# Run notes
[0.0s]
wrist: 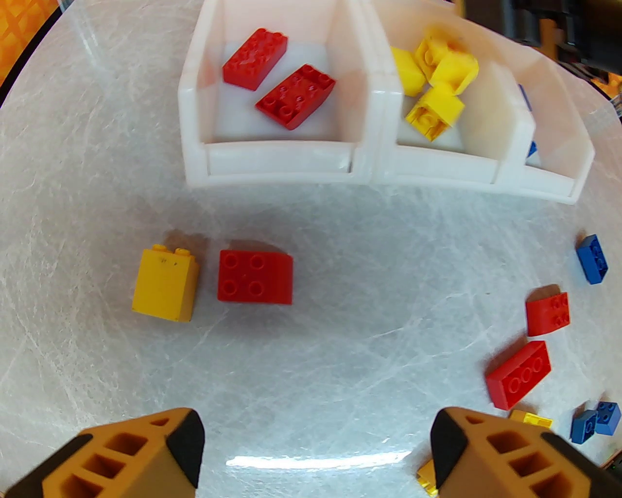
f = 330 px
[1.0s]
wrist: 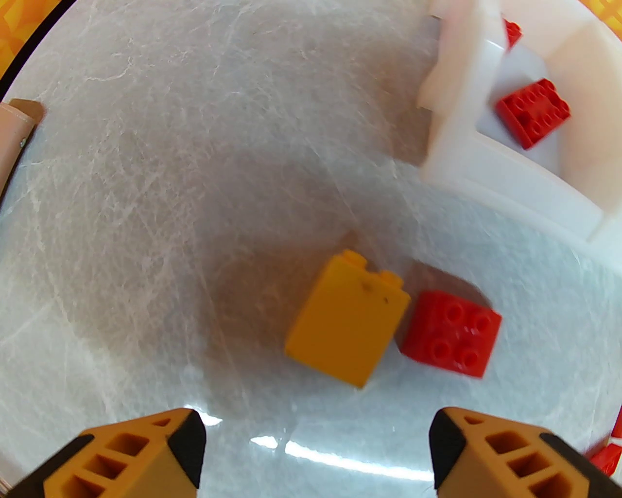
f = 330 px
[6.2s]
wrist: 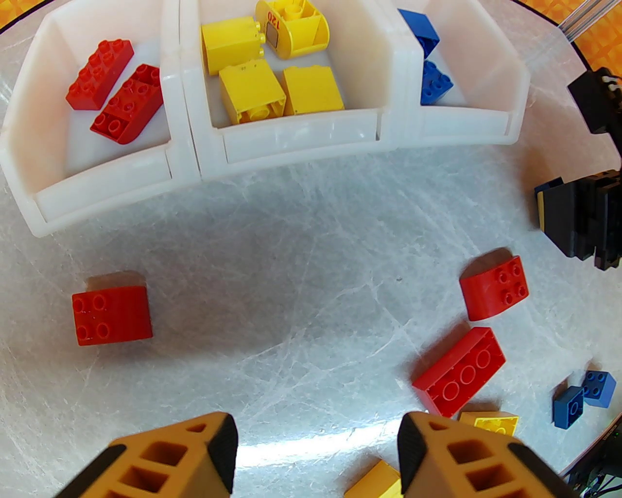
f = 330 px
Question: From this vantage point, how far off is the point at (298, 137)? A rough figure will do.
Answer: 169 mm

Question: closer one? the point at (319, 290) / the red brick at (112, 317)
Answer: the red brick at (112, 317)

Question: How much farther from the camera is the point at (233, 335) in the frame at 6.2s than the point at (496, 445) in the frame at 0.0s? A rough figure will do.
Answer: 120 mm

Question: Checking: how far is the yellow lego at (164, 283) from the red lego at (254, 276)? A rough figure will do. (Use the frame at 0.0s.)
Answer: 55 mm

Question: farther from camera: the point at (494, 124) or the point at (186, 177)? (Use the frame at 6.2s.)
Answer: the point at (494, 124)

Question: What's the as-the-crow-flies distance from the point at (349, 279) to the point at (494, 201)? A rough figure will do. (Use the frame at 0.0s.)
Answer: 161 mm

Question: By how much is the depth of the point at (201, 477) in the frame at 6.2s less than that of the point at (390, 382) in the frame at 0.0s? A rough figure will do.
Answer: 159 mm

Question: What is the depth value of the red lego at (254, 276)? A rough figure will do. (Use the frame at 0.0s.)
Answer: 198 mm

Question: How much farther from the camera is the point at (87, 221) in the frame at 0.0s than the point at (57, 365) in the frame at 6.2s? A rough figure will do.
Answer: 44 mm

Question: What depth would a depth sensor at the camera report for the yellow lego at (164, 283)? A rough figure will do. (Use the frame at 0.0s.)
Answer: 178 mm

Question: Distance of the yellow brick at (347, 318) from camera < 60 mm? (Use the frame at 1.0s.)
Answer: no

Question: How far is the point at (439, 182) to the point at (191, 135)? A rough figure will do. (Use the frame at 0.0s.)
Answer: 170 mm

